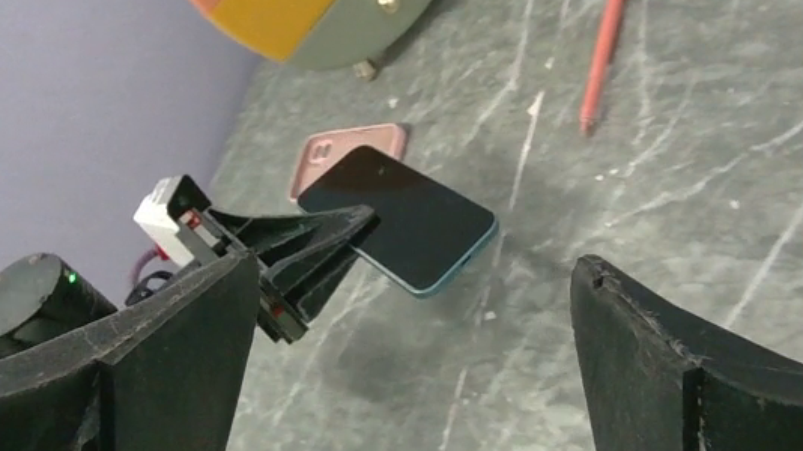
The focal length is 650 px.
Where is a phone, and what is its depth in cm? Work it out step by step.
Pixel: (435, 229)
Edges: (365, 256), (428, 175)
Apparent size = sqrt((428 - 365)^2 + (256 - 175)^2) = 103 px
True size ≈ 7.0 cm
Distance = focal length * true size / apparent size = 650 * 7.0 / 103 = 44.2 cm
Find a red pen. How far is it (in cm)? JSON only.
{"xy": [612, 15], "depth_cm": 47.6}
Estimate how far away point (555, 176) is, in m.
0.466
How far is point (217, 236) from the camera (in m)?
0.421
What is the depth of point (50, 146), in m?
0.738
